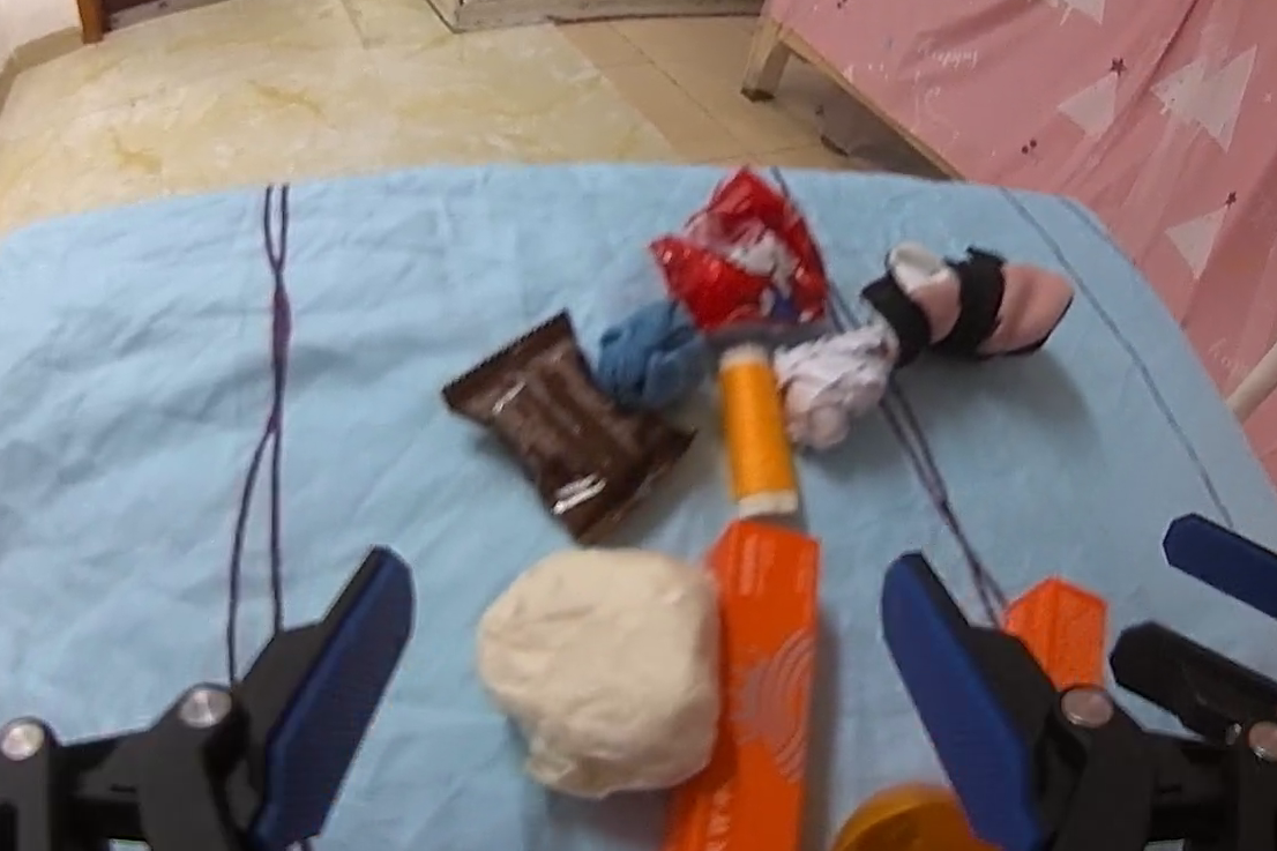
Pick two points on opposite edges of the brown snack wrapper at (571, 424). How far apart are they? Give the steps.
Real span: about 5.8 cm
Edges: (498, 351), (643, 496)
Span in the image = sqrt((643 - 498)^2 + (496 - 351)^2) = 205 px
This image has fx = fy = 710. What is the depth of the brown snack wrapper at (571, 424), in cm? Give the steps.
Depth = focal length * real span / span in the image = 710 * 5.8 / 205 = 20.1 cm
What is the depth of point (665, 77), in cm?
189.4
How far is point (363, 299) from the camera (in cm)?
22.1
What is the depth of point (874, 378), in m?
0.210
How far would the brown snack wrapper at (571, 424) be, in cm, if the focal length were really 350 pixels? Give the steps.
Depth = focal length * real span / span in the image = 350 * 5.8 / 205 = 9.9 cm
